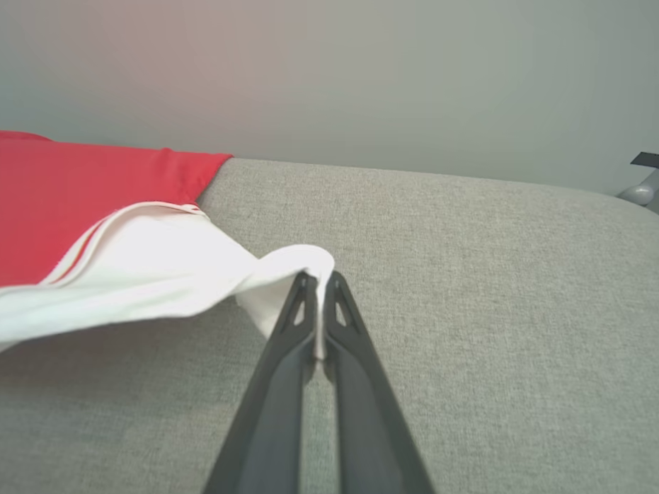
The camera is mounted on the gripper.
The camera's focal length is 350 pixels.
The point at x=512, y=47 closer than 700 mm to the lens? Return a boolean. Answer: true
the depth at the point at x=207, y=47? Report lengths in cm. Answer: 36 cm
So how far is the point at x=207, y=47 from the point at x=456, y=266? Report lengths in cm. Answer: 34 cm
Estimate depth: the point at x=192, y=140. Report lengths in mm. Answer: 461 mm
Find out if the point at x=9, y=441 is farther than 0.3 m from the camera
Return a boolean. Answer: false
